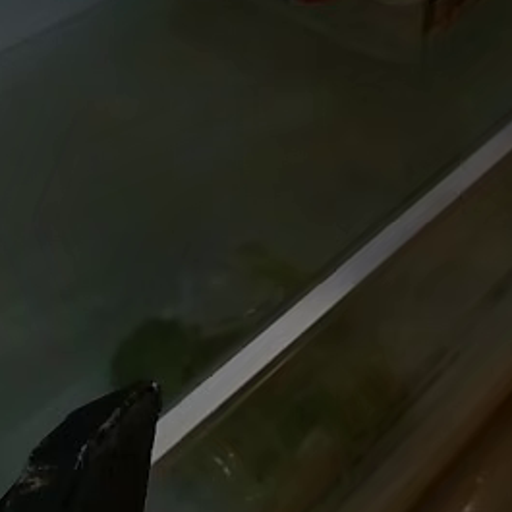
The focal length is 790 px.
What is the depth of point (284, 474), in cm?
48.4
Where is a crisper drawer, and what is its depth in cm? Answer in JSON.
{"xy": [286, 313], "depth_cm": 36.6}
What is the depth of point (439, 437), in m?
0.618
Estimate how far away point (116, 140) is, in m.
0.449
